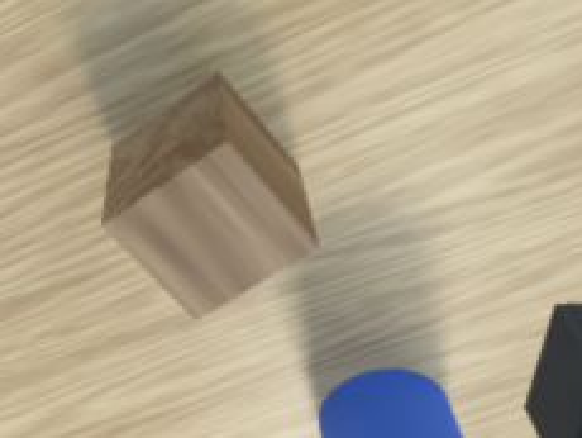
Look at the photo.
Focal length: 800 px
farther from camera: the point at (466, 72) or the block at (208, 198)?

the point at (466, 72)

Quick one: how much further out is the point at (557, 122) than the point at (130, 226)? No need to be exact.

~39 mm

nearer the camera? the point at (426, 378) or the point at (29, 3)

the point at (29, 3)

Tell me which of the point at (373, 77) and the point at (135, 216) is more distant from the lens.

the point at (373, 77)

Find the real distance, not the image one, between the point at (135, 216) and the block at (208, 198). No need to be exact.

~17 mm

